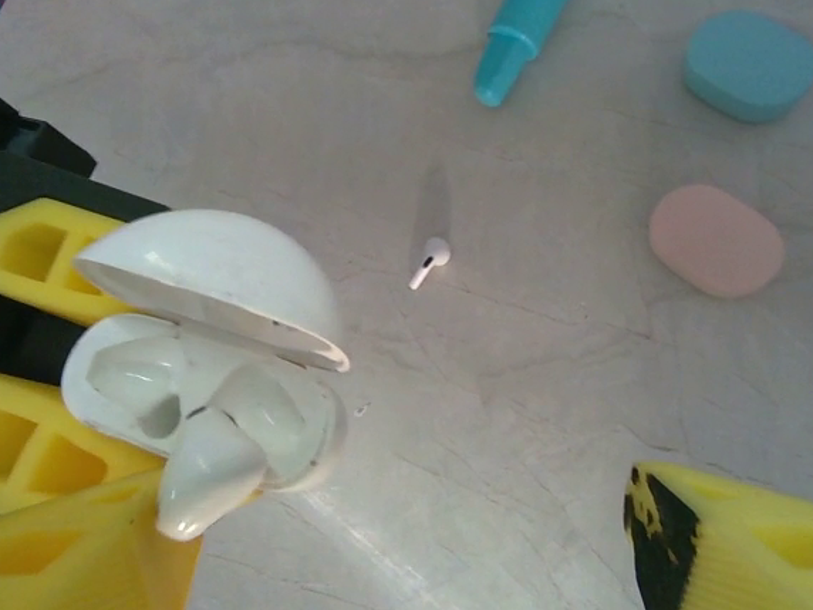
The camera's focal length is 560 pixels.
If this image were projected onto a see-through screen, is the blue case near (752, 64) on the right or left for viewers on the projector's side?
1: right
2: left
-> 1
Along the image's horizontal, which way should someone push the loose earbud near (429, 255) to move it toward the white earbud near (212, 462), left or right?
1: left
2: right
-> 1
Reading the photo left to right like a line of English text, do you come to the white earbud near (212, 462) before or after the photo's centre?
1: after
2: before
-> 2
